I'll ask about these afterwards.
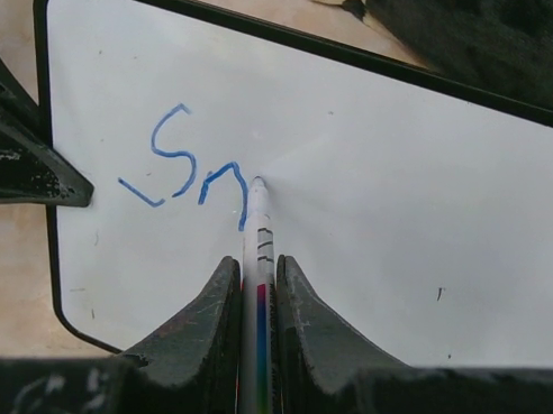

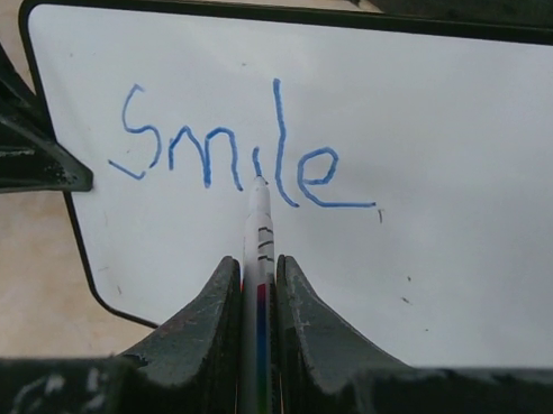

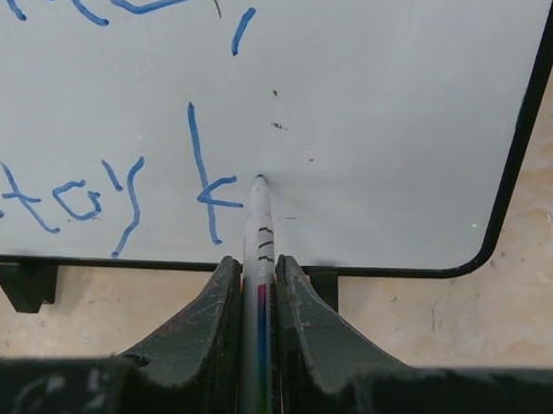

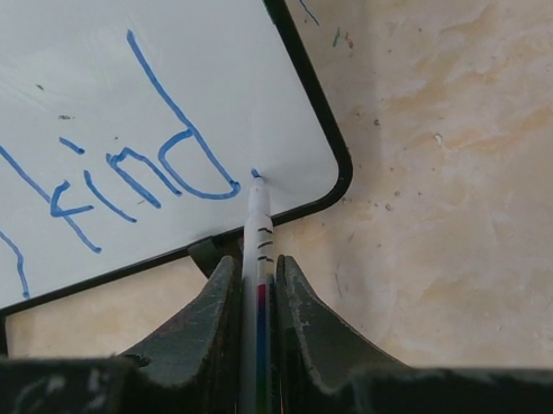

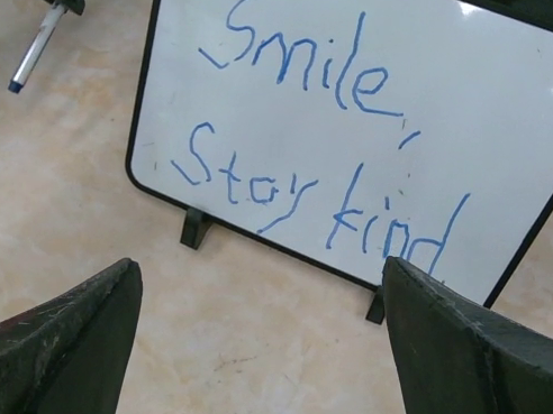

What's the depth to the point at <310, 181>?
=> 14 inches
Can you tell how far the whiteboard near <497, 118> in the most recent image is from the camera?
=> 12 inches
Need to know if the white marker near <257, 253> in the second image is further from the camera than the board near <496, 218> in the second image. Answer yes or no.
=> No
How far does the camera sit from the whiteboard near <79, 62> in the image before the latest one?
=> 7 inches
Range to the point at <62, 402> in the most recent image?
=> 4 inches
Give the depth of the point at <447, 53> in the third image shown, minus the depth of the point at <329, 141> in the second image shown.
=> -2 inches
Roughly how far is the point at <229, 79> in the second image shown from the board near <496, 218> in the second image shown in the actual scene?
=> 5 inches
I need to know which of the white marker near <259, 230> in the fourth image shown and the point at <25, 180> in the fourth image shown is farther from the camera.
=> The point at <25, 180> in the fourth image shown
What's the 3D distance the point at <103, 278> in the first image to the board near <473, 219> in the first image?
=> 8 inches
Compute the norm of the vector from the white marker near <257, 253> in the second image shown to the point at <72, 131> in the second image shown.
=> 7 inches
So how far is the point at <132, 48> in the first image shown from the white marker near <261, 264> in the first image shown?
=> 4 inches
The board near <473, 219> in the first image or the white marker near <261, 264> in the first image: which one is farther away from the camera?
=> The board
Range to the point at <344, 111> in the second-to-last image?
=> 10 inches
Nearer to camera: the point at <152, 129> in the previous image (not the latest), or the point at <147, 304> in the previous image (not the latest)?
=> The point at <152, 129> in the previous image (not the latest)
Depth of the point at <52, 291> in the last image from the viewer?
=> 15 inches
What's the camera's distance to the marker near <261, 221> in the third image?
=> 7 inches
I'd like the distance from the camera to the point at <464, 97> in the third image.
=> 7 inches
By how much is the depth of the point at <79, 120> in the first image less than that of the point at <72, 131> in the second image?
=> 2 inches
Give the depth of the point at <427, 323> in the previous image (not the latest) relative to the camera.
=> 8 inches
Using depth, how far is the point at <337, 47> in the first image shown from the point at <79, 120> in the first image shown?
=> 5 inches
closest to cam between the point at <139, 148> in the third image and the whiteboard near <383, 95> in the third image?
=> The whiteboard near <383, 95> in the third image
